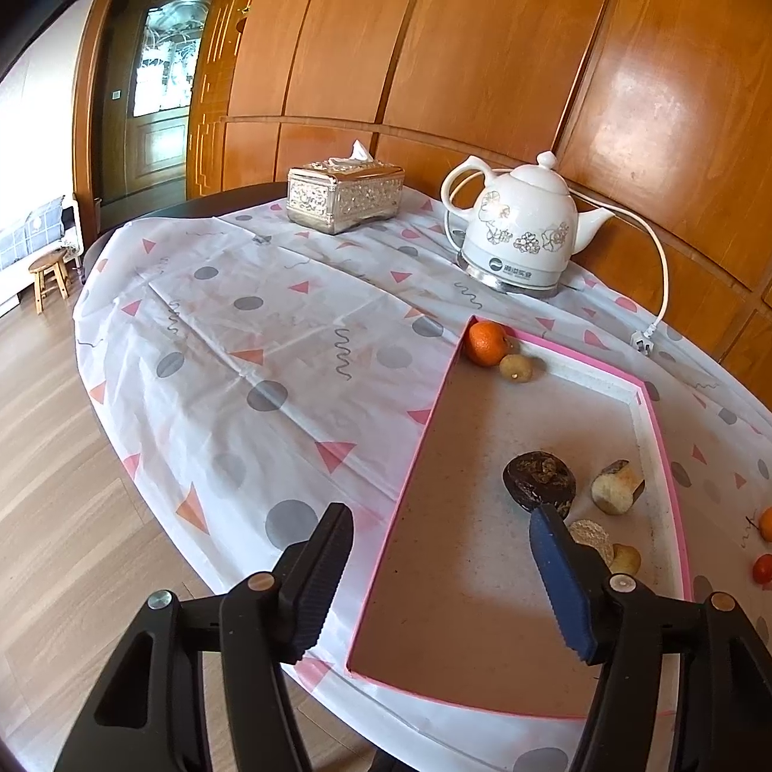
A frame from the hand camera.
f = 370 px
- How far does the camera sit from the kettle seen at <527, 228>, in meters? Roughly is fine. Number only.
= 0.39
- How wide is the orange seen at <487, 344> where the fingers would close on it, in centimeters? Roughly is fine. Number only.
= 4
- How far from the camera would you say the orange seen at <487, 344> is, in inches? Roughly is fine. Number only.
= 12
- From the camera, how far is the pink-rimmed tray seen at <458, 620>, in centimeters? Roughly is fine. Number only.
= 16
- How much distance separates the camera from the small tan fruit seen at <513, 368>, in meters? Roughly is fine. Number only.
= 0.29
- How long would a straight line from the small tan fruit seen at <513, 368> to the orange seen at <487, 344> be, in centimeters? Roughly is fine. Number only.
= 3
